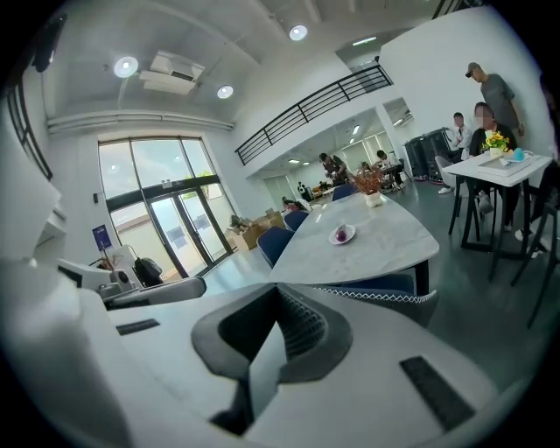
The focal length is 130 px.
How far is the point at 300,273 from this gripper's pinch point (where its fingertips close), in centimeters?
41.8

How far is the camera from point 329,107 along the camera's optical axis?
3.296 meters

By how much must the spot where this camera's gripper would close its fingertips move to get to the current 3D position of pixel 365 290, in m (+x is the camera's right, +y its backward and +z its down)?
(0.161, -0.090, 0.070)

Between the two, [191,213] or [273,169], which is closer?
[191,213]

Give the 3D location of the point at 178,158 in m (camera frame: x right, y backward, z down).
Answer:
(-3.237, -3.407, -1.998)

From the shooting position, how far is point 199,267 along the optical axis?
3.271 meters

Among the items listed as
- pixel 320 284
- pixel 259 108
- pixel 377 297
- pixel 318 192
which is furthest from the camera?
pixel 318 192

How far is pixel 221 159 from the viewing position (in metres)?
4.496

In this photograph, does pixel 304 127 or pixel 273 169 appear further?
pixel 273 169

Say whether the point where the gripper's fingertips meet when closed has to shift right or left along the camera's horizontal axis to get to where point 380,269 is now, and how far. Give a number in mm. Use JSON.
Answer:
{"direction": "right", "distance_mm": 292}

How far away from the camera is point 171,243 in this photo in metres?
2.822

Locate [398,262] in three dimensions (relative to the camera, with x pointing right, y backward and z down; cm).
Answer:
(33.6, -29.0, 11.8)

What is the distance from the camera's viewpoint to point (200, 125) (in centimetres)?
391.9

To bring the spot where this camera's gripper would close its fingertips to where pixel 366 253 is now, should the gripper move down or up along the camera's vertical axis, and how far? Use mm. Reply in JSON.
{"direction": "down", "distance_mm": 59}

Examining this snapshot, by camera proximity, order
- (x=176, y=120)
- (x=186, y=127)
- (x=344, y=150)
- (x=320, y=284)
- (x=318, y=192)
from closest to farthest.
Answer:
(x=320, y=284), (x=176, y=120), (x=186, y=127), (x=344, y=150), (x=318, y=192)

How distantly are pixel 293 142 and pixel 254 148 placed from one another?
5.502 feet

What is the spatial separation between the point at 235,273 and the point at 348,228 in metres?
2.714

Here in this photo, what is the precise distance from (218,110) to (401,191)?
7.030m

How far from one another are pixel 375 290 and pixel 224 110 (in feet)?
22.643

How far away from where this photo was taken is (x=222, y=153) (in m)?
4.564

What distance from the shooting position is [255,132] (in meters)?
4.569

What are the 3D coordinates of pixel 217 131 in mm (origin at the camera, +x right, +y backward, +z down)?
(-2517, -4519, -3652)

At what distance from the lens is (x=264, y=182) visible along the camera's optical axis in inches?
241.29

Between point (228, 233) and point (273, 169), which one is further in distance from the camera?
point (273, 169)

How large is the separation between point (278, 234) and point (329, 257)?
573 millimetres

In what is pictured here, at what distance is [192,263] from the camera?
3131 mm

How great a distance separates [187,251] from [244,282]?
2.050 metres
